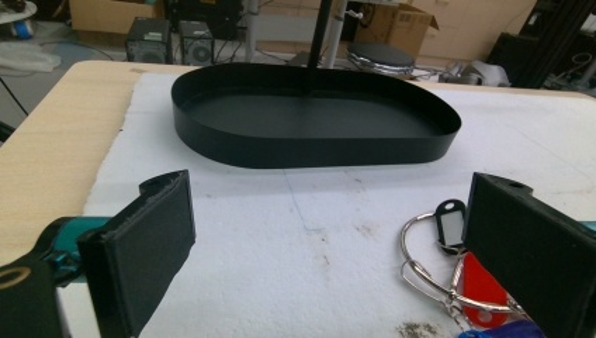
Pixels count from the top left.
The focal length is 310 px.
Q: What's the camera's distance to point (502, 268)? Use cm.
A: 8.2 centimetres
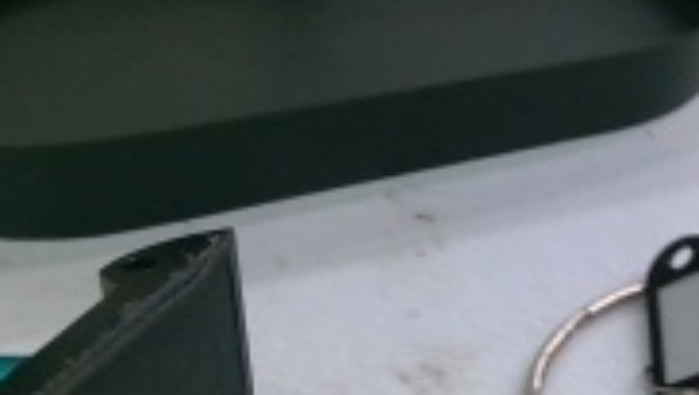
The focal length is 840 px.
Q: What's the camera's distance to point (301, 5)? Use cm.
A: 32.5 centimetres
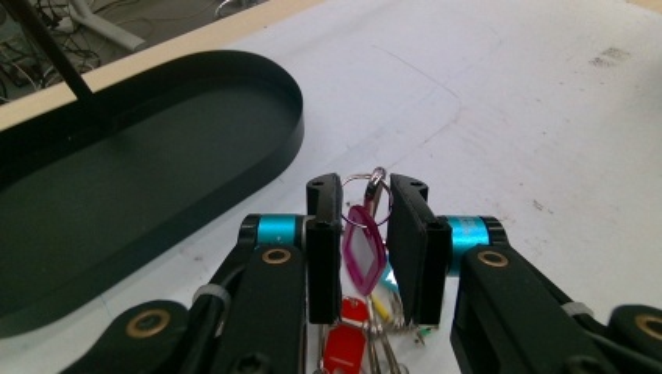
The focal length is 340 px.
Q: What's the camera's distance to point (225, 206)? Use cm.
A: 25.0 centimetres
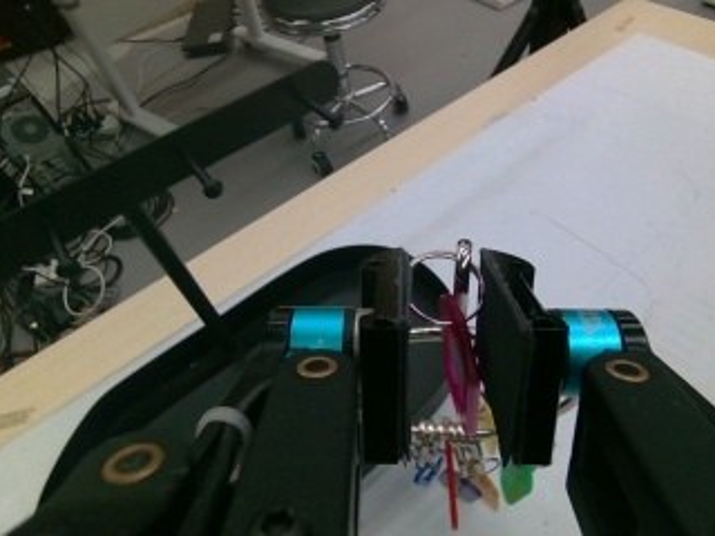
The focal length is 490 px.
Q: What's the camera's distance to point (242, 206)? Use cm.
A: 147.7 centimetres
